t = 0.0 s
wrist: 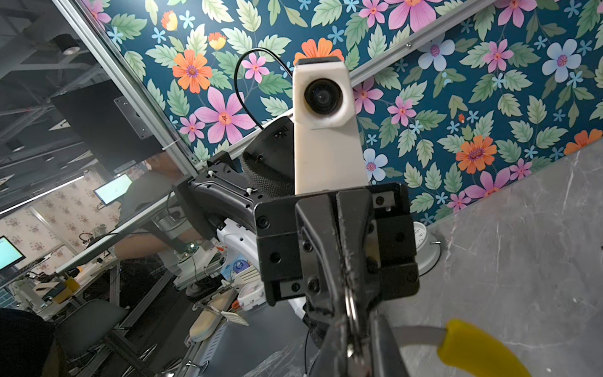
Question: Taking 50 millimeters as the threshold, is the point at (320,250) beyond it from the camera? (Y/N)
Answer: Y

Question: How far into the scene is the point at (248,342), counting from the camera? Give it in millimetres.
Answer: about 748 millimeters

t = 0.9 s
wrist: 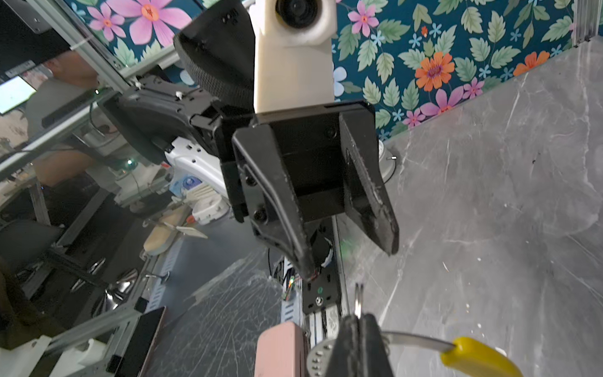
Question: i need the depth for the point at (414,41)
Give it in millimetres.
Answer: about 620 millimeters

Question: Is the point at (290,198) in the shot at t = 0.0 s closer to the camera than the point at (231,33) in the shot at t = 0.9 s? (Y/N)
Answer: Y

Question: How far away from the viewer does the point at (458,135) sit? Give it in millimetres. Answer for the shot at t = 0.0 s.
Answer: about 644 millimeters

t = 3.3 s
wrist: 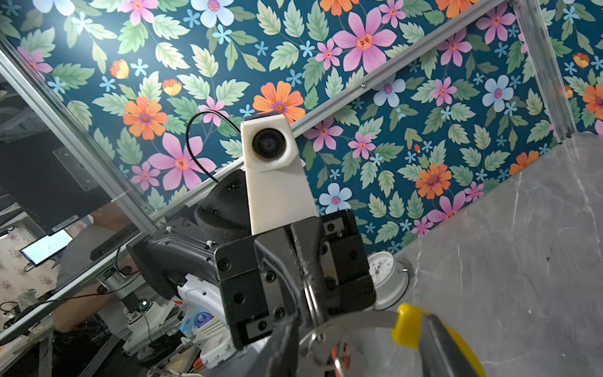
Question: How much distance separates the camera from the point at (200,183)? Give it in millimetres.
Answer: about 742 millimeters

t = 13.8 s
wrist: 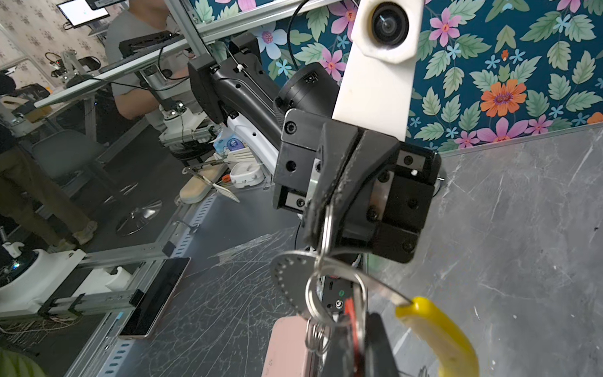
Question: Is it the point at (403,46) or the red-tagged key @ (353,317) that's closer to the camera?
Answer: the red-tagged key @ (353,317)

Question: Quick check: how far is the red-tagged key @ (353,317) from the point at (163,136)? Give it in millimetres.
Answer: about 1414 millimeters

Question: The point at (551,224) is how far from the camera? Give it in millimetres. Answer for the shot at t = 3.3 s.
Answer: about 466 millimeters

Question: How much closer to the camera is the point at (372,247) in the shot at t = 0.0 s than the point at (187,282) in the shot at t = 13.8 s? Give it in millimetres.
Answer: 518 millimeters

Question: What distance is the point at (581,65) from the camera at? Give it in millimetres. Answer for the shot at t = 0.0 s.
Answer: about 527 millimeters

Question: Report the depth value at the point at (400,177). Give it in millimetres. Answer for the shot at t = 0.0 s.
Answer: about 715 millimeters

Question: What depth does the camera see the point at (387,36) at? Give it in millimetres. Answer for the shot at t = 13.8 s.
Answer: about 145 millimeters

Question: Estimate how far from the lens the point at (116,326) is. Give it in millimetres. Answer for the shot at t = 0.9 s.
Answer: about 775 millimeters

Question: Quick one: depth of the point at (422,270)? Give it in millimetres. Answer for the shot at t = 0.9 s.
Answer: about 440 millimeters

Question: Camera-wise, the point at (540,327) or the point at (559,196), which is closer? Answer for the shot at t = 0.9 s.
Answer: the point at (540,327)

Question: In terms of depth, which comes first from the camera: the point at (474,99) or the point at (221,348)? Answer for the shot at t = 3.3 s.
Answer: the point at (474,99)

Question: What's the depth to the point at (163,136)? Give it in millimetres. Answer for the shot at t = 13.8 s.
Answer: about 1348 millimeters

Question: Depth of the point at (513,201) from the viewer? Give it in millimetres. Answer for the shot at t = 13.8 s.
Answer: about 482 millimeters

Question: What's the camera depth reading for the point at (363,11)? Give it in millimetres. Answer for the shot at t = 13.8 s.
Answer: about 141 millimeters

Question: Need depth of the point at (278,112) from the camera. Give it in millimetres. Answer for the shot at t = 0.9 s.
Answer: about 178 millimeters

